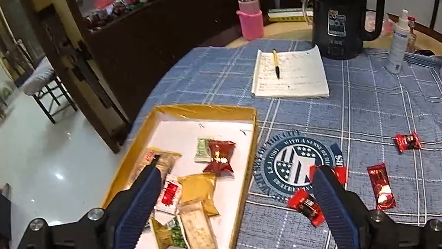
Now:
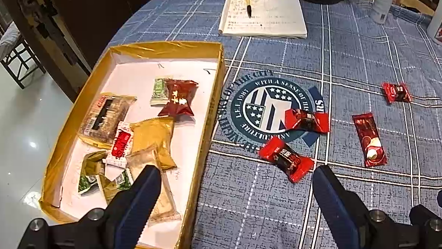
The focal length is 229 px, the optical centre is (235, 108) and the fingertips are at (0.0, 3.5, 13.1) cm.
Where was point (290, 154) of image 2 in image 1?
[313, 203]
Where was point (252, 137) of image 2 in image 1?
[282, 189]
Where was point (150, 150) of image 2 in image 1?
[197, 201]
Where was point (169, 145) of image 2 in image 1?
[212, 196]
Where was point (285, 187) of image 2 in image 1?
[308, 230]
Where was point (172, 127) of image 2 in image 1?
[214, 182]
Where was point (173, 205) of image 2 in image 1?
[216, 245]
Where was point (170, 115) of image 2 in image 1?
[213, 171]
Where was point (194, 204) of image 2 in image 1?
[233, 244]
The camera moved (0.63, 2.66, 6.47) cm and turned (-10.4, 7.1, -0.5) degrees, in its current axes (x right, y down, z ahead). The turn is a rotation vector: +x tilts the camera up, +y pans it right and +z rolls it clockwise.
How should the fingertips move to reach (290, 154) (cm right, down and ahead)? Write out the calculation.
Same point in image 1: (313, 203)
Lens distortion: too large to triangulate
Depth by eye ≈ 26.8 cm
Right of the camera ≈ 6.6 cm
Down from the camera ≈ 5.5 cm
Offset = (right, down, depth) - fingertips = (6.6, 5.5, 26.8) - (0.0, 3.5, 13.1) = (6.6, 2.0, 13.7) cm
Between the fingers? no
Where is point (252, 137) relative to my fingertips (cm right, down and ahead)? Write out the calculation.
Same point in image 1: (282, 189)
Lens distortion: small
With the camera's turn undone = (282, 189) rotated by (10.4, -7.1, 0.5) degrees = (251, 144)
Shift in y = 144 - 137 = 7 px, too small to triangulate
Depth by eye ≈ 30.2 cm
Right of the camera = (x - centre x) × depth / focal length = (252 - 235) × 30.2 / 229 = 2.2 cm
Down from the camera = (y - centre y) × depth / focal length = (137 - 108) × 30.2 / 229 = 3.8 cm
Offset = (right, down, depth) - fingertips = (2.2, 3.8, 30.2) - (0.0, 3.5, 13.1) = (2.2, 0.3, 17.1) cm
Between the fingers? no
